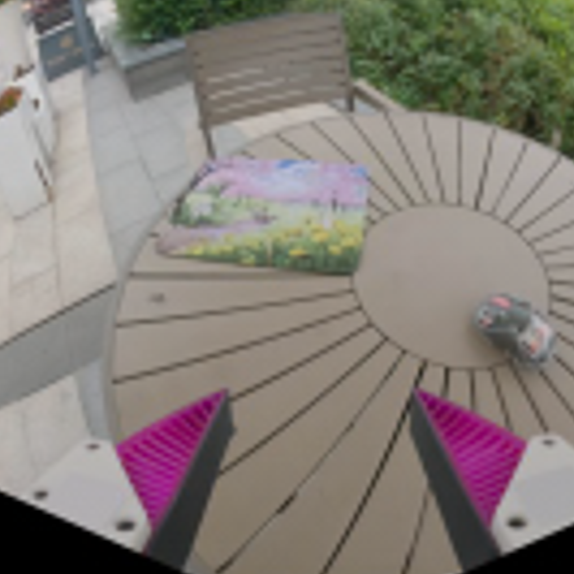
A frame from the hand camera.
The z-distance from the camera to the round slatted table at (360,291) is 17 inches.
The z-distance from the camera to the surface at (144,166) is 79 inches.
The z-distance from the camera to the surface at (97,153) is 86 inches.
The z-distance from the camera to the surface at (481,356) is 14 inches.
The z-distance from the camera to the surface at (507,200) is 19 inches.
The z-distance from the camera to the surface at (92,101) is 111 inches.
